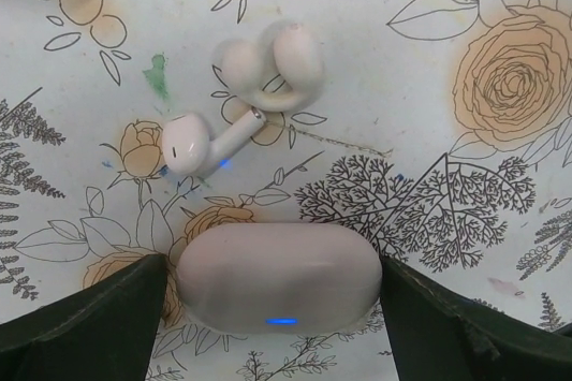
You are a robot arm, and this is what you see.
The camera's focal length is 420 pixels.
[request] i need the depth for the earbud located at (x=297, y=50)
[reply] The earbud located at (x=297, y=50) lies at roughly 11.0 cm from the camera.
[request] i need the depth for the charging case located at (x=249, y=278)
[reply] The charging case located at (x=249, y=278) lies at roughly 12.8 cm from the camera.
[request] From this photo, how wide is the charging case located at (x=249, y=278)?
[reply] The width of the charging case located at (x=249, y=278) is 3.6 cm.
